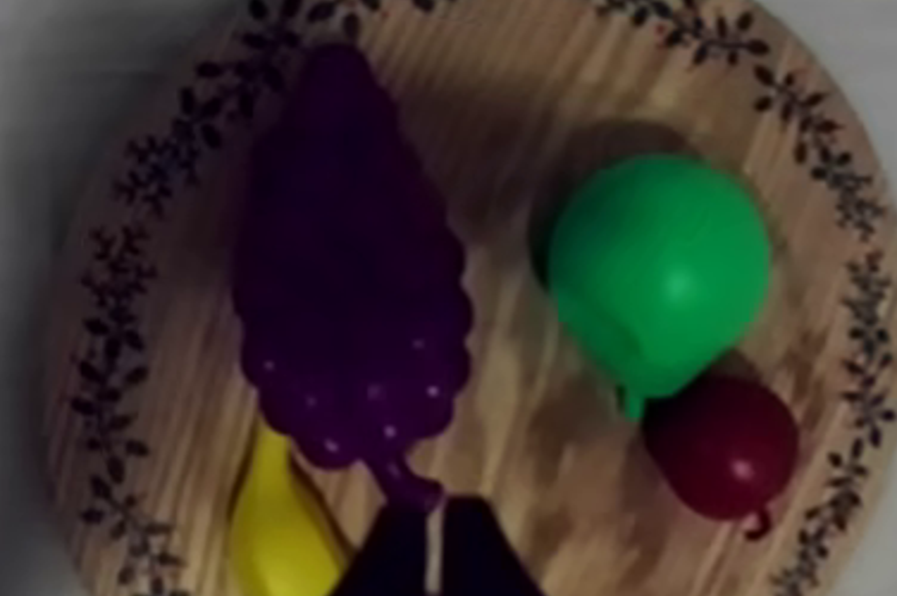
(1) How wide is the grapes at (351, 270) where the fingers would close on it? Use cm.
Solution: 5.9 centimetres
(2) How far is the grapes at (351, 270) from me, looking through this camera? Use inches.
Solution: 9.0 inches
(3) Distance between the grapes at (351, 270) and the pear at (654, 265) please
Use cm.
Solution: 7.9 centimetres
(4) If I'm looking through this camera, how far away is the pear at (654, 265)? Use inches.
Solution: 9.6 inches
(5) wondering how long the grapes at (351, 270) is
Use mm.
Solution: 111 millimetres
